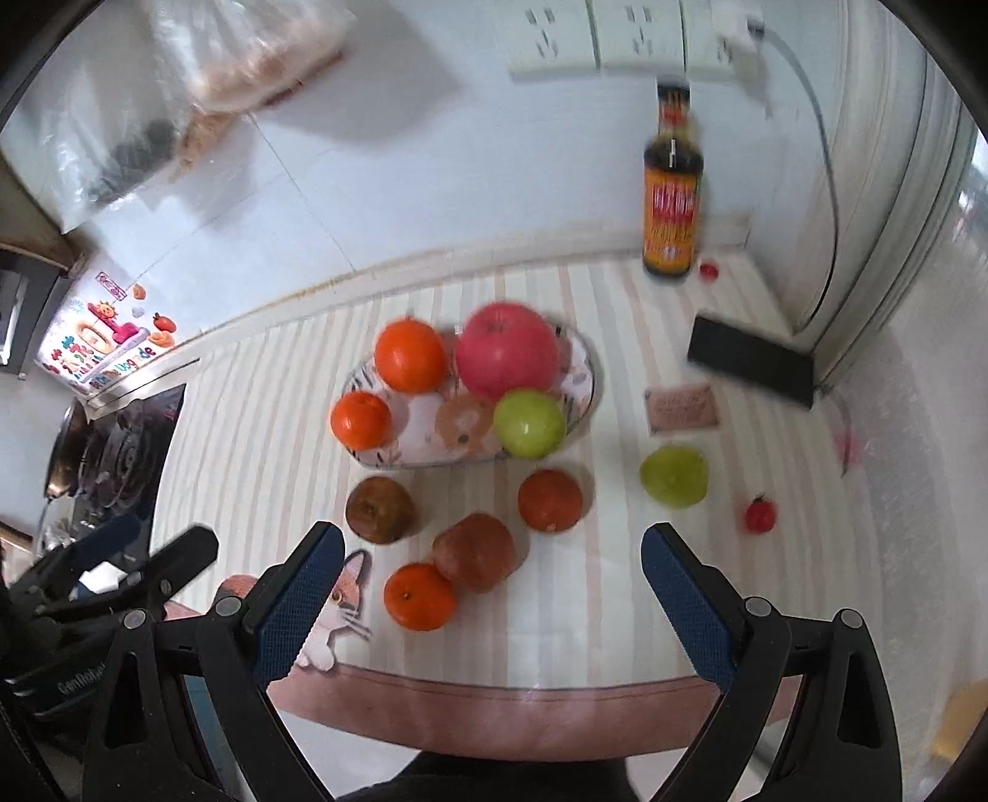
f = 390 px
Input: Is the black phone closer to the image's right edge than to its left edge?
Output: yes
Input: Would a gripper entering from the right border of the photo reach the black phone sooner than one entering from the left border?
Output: yes
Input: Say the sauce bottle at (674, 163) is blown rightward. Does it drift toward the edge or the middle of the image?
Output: the edge
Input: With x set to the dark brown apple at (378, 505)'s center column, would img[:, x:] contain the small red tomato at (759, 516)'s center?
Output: yes
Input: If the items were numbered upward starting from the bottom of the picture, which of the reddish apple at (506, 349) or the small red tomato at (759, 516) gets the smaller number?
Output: the small red tomato
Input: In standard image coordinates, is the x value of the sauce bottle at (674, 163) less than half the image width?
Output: no
